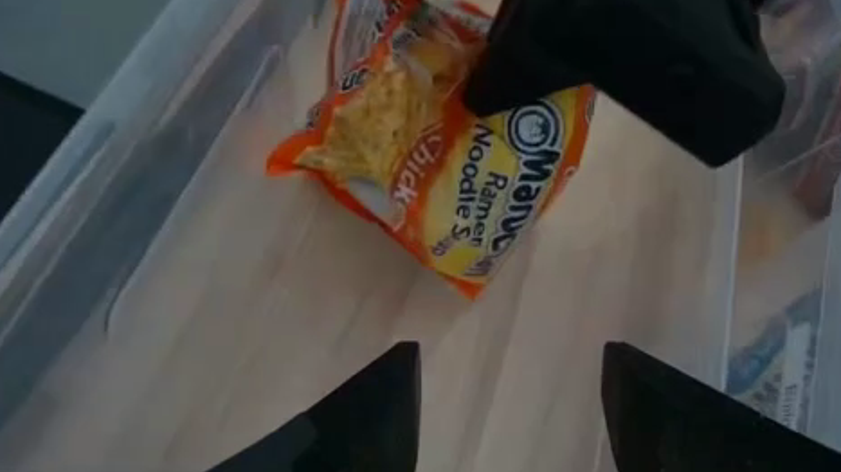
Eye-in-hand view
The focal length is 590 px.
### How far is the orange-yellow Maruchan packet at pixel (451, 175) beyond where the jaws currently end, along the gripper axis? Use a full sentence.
Counting only the direction the gripper points, the orange-yellow Maruchan packet at pixel (451, 175) is ahead of the jaw tips by 5 in.

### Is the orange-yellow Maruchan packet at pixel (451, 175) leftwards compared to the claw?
yes

